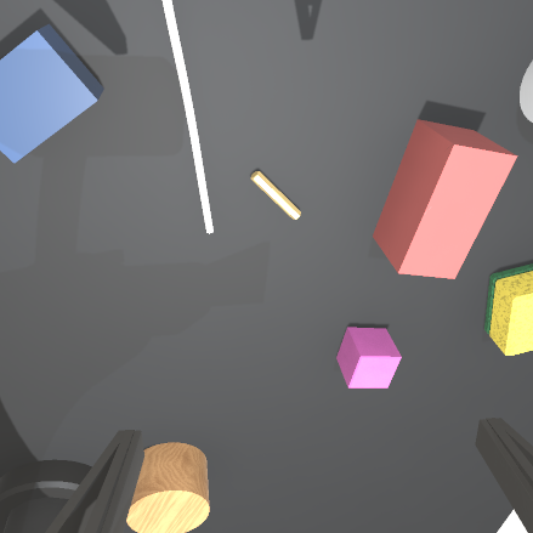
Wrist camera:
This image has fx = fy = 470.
How much higher or lower than the tool line is the block at 440,198, as seen by the wrist camera? (Unit: cm) Answer: 1.1 cm up
Looking at the image, how far left or right of the fingertips is the block at 29,94? (Unit: cm) Answer: 10.6 cm left
My camera shows the cylinder at 170,491; should I move up or down in this frame to point straight at it? Answer: down
What's the distance between the gripper's fingertips and the driver bit? (Unit: cm) Answer: ~17.7 cm
